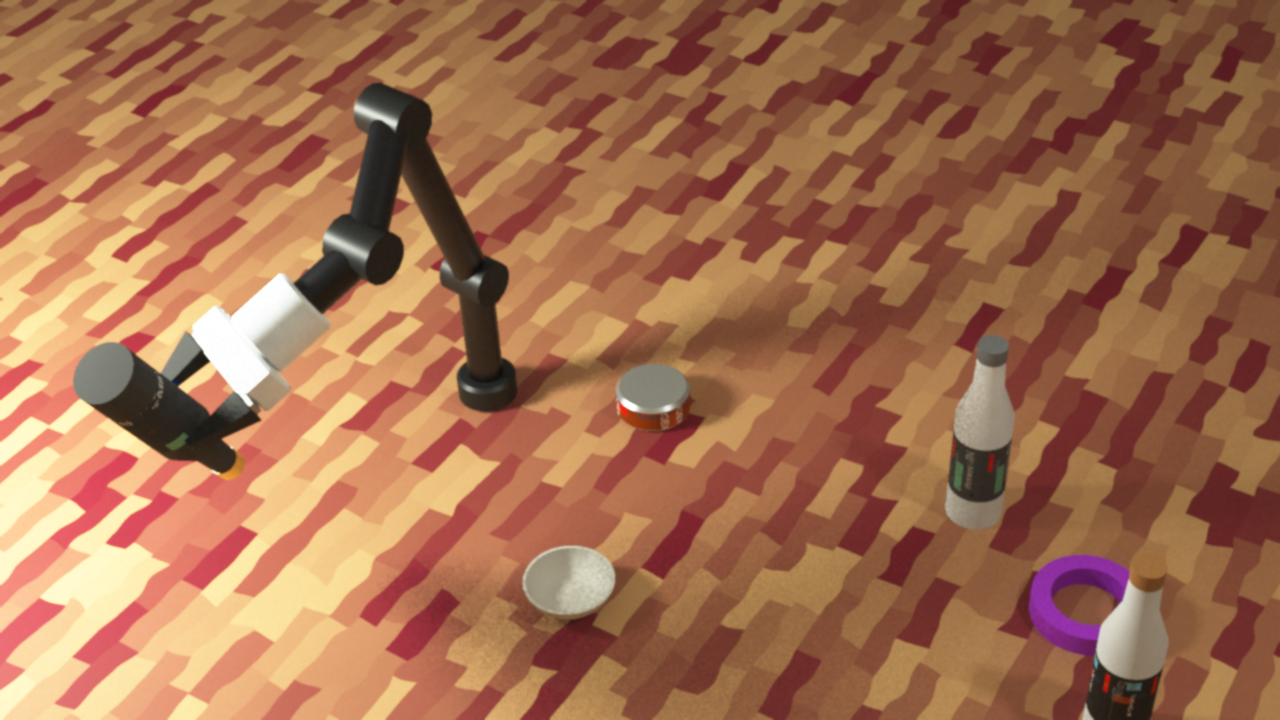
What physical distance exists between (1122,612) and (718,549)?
0.465 metres

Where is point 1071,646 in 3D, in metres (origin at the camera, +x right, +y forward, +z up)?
(0.425, 1.772, -0.282)

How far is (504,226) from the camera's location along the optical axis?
2.352 m

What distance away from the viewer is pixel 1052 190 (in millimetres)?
2371

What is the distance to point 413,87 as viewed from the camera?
262.1 centimetres

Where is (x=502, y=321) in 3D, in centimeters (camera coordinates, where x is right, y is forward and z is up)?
(-16.8, 220.3, 4.7)

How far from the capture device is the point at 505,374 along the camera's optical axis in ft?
6.802

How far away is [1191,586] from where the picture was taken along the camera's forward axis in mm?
1837

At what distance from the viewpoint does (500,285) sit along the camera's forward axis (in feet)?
6.511

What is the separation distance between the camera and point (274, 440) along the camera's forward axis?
80.83 inches

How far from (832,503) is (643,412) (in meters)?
0.238

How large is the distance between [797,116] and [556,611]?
965mm

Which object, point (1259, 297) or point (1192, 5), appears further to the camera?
point (1192, 5)

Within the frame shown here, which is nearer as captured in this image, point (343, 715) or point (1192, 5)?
point (343, 715)

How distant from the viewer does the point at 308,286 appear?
167.7 cm

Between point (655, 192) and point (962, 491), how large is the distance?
0.706 metres

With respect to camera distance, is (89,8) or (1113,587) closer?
(1113,587)
